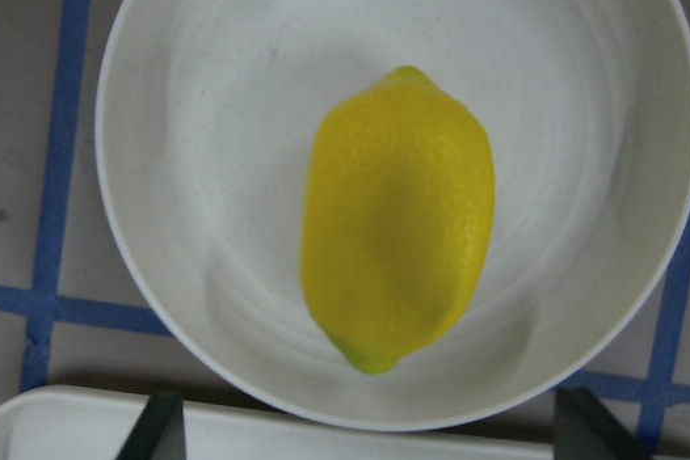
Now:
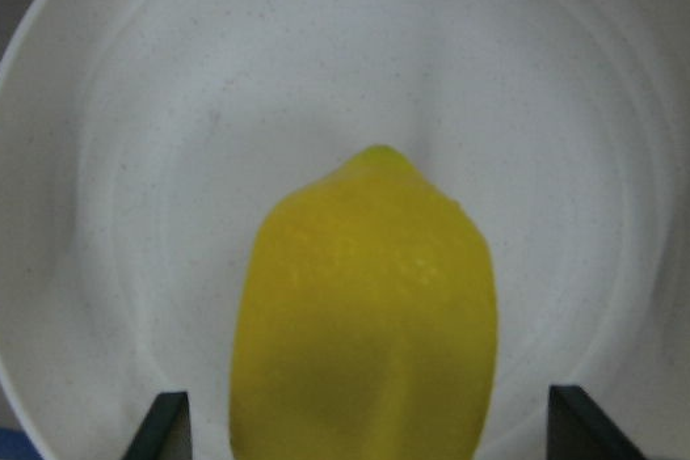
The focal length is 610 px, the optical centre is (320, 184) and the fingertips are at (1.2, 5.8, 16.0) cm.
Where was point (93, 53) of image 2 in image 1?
[182, 1]
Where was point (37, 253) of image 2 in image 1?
[140, 157]
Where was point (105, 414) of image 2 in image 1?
[192, 282]
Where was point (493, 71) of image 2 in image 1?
[489, 14]
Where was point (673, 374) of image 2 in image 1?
[625, 243]
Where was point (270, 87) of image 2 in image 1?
[317, 28]
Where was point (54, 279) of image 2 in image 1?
[152, 178]
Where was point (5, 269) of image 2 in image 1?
[121, 167]
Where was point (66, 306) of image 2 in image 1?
[161, 199]
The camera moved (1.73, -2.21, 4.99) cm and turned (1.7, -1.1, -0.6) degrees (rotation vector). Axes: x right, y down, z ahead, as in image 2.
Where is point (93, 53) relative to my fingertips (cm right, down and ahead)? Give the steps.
Same point in image 1: (182, 1)
Lens distortion: small
Without the rotation = (182, 1) rotated by (-1.7, 1.1, 0.6) degrees = (197, 20)
Disparity in x = 197 - 93 = 104 px
Pixels from centre = 197 - 320 = -123 px
Depth = (focal length · move right - pixels from centre · move ahead) / disparity = (610 · 1.73 - (-123) · 4.99) / 104 = (1055.3 - (-613.77)) / 104 = 1669.07 / 104 = 16.0 cm
Right of the camera = (x - centre x) · depth / focal length = (93 - 320) · 16.0 / 610 = -6.0 cm
Down from the camera = (y - centre y) · depth / focal length = (53 - 184) · 16.0 / 610 = -3.4 cm
From the fingertips = (right, down, depth) - fingertips = (-6.0, -3.4, 16.0) - (1.2, 5.8, 16.0) = (-7.2, -9.2, 0.0) cm
Is that point where the fingertips would close? no
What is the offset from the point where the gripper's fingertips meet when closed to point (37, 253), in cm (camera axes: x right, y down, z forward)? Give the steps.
Same point in image 1: (140, 157)
Lens distortion: small
Without the rotation = (140, 157) rotated by (-1.7, 1.1, 0.6) degrees = (153, 173)
Disparity in x = 153 - 37 = 116 px
Pixels from centre = 153 - 320 = -167 px
Depth = (focal length · move right - pixels from centre · move ahead) / disparity = (610 · 1.73 - (-167) · 4.99) / 116 = (1055.3 - (-833.33)) / 116 = 1888.63 / 116 = 16.3 cm
Right of the camera = (x - centre x) · depth / focal length = (37 - 320) · 16.3 / 610 = -7.6 cm
Down from the camera = (y - centre y) · depth / focal length = (253 - 184) · 16.3 / 610 = 1.8 cm
From the fingertips = (right, down, depth) - fingertips = (-7.6, 1.8, 16.3) - (1.2, 5.8, 16.0) = (-8.8, -4.0, 0.3) cm
Is that point where the fingertips would close? no
